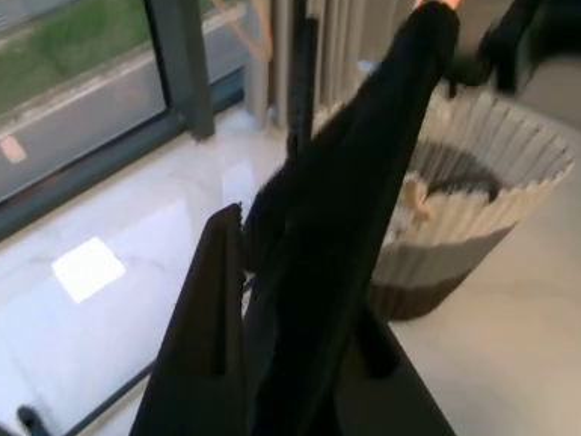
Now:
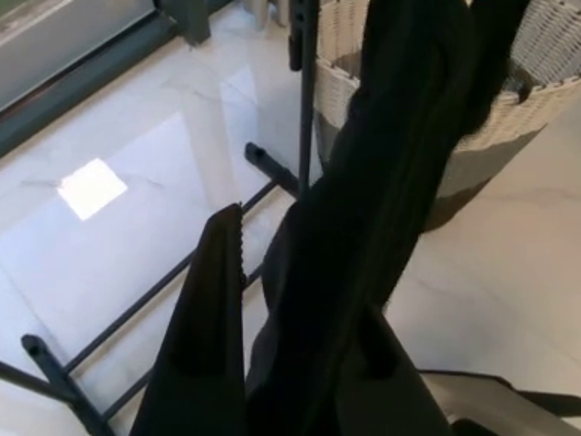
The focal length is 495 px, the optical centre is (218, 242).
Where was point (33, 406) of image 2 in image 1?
out of view
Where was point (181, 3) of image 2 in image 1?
[191, 102]
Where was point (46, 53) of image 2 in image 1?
[62, 142]
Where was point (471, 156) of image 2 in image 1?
[451, 248]
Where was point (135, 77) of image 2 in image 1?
[142, 166]
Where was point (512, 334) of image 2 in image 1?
[499, 422]
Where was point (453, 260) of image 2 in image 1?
[439, 347]
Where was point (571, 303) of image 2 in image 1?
[554, 393]
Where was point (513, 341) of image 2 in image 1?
[501, 430]
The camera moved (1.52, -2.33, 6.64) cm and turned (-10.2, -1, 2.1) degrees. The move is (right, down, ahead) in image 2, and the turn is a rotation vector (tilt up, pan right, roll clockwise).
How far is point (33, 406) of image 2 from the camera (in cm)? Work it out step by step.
In image 1: out of view, so can't triangulate
Depth by eye ≈ 111.5 cm
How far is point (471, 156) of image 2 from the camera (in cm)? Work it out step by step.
In image 1: (451, 248)
Lens distortion: small
Corrected for the turn = (451, 248) rotated by (10.2, 1, -2.1) degrees = (464, 150)
Parallax in x = 464 - 471 = -7 px, too small to triangulate
Depth by eye ≈ 97.5 cm
